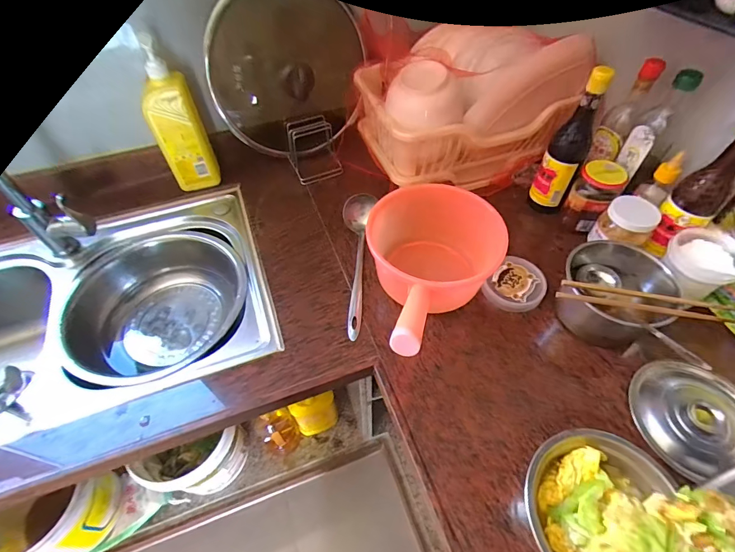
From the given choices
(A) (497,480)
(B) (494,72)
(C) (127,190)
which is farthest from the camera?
(C) (127,190)

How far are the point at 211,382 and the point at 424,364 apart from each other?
31.5cm

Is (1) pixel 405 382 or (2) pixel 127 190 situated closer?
(1) pixel 405 382

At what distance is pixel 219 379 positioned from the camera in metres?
0.560

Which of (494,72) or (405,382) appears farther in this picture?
(494,72)

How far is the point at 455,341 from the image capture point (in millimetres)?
584

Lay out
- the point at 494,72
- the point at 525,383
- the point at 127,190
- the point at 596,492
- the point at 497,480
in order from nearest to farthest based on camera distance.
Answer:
the point at 596,492 → the point at 497,480 → the point at 525,383 → the point at 494,72 → the point at 127,190

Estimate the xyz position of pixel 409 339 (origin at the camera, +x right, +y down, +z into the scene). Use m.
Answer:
(0.048, 0.073, 0.438)

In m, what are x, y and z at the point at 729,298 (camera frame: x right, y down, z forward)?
(0.564, 0.035, 0.590)

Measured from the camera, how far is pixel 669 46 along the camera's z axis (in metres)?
0.596

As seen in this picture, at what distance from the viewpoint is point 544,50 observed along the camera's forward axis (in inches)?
26.61

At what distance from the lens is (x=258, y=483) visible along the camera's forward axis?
1.136 meters

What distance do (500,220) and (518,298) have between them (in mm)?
131

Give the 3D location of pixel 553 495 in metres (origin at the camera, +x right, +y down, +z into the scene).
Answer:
(0.214, 0.253, 0.436)

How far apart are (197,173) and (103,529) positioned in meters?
0.989

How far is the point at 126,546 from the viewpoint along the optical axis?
1.080 metres

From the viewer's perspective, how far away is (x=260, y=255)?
0.698 m

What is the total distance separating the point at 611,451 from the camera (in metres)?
0.455

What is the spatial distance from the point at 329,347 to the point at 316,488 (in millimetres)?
901

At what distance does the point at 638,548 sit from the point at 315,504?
44.93 inches

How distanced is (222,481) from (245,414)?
0.700m

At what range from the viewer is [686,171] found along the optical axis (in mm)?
614

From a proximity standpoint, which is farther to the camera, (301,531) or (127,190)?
(301,531)
